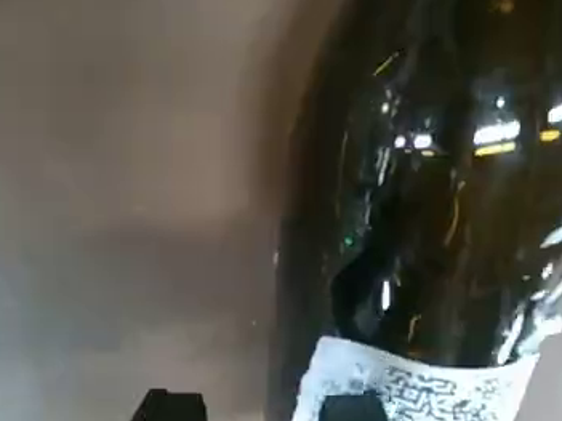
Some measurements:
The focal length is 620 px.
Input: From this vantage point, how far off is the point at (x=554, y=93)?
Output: Depth: 13.5 cm.
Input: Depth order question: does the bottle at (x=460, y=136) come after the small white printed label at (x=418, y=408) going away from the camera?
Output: no
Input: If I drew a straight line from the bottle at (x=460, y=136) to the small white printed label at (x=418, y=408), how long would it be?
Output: Approximately 7.3 cm.
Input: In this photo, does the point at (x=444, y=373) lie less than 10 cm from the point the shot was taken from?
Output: no
